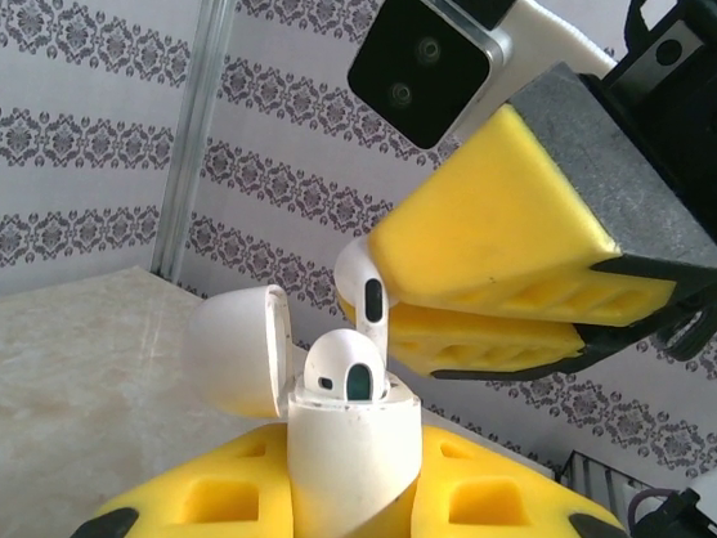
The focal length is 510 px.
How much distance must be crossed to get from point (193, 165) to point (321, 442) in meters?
0.856

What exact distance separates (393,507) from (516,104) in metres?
0.074

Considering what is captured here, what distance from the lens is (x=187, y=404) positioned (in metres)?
0.550

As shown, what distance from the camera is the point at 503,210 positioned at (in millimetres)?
91

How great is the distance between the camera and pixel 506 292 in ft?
0.310

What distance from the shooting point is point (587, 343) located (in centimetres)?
12.7

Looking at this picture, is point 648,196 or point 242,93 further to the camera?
point 242,93

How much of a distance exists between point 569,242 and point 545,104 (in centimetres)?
3.1

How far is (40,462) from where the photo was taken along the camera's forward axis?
41.6 cm

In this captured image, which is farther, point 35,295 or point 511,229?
point 35,295

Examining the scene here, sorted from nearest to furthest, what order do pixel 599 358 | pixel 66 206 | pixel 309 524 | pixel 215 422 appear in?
pixel 309 524
pixel 599 358
pixel 215 422
pixel 66 206

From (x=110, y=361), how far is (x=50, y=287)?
20.0 cm

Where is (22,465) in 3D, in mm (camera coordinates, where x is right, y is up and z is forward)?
(-279, -163, 409)

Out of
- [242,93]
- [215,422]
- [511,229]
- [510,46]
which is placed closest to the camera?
[511,229]

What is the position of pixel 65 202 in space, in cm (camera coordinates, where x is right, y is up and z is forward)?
(-40.8, 9.2, 69.1)

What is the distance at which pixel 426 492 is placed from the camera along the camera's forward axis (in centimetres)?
6.7

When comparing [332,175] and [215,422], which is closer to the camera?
[215,422]

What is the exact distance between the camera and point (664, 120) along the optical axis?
5.03 inches

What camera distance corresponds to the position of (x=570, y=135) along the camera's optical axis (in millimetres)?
99

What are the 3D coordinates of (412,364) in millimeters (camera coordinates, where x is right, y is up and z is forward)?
(13, -23, 121)

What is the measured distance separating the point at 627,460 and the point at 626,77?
69.2 cm

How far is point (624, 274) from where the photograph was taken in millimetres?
94
